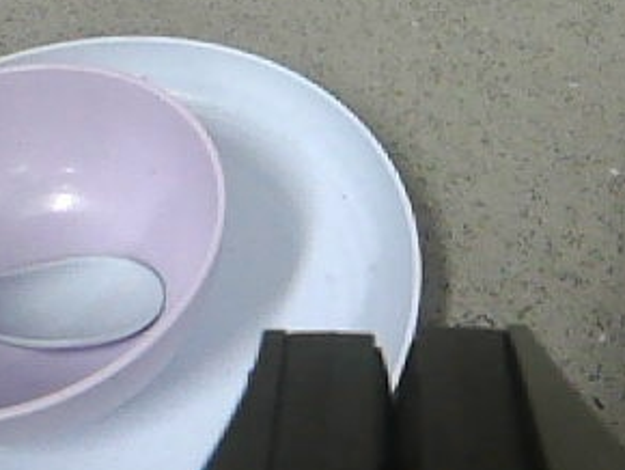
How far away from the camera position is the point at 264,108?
1.367 ft

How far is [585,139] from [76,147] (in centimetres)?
19.8

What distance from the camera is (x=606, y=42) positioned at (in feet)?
1.505

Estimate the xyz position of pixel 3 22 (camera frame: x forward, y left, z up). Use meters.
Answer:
(0.484, 0.138, 0.096)

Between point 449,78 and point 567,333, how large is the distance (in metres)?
0.131

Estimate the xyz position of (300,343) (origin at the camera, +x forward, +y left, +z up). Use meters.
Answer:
(0.107, 0.001, -0.011)

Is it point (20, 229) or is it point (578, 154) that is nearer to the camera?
point (20, 229)

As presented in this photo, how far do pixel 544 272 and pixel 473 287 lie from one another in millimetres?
27

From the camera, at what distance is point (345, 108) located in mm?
403

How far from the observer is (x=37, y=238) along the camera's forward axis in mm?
394

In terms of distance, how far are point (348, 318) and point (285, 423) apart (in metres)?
0.270

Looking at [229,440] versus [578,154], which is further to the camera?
[578,154]

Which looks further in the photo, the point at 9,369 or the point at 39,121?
the point at 39,121

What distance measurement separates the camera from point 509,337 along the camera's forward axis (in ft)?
0.362

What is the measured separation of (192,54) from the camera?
42.4cm

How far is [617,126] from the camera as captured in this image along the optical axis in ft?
1.407

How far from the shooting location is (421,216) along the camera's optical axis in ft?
1.329

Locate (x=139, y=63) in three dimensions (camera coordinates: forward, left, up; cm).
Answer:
(42.7, 6.9, 6.8)

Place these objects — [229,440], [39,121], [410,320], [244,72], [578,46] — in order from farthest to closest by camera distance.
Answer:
[578,46]
[244,72]
[39,121]
[410,320]
[229,440]

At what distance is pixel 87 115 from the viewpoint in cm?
38.4

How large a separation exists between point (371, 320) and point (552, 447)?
270 millimetres

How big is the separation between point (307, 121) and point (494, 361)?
310 millimetres

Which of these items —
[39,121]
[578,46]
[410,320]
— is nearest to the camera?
[410,320]
